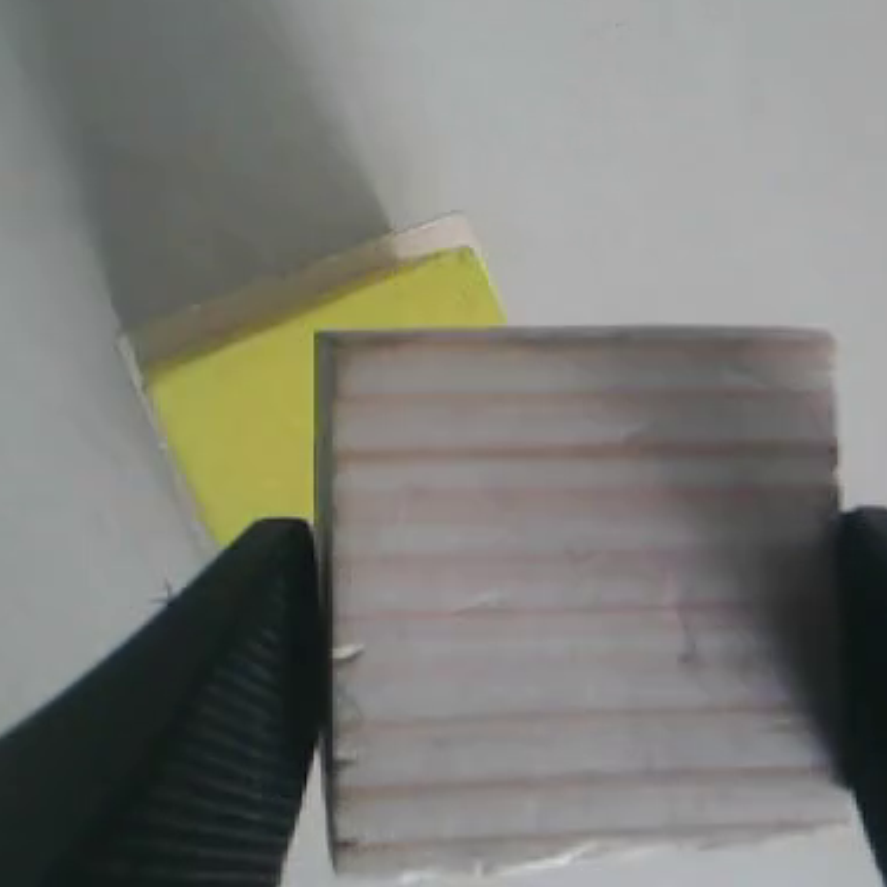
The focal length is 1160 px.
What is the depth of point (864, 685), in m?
0.11
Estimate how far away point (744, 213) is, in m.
0.38
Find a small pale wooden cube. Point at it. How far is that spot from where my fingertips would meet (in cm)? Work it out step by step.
Where the fingertips would meet: pixel (575, 602), depth: about 12.0 cm
Small pale wooden cube: pixel (576, 522), depth: about 10.8 cm
Forward = object depth - fingertip depth = 10.8 - 12.0 = -1.2 cm
Right of the fingertips: about 0.0 cm
Down from the fingertips: about -1.1 cm
Straight-line distance = sqrt(forward^2 + right^2 + down^2) = sqrt((-1.2)^2 + 0.0^2 + (-1.1)^2) = 1.6 cm
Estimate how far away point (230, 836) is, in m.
0.09
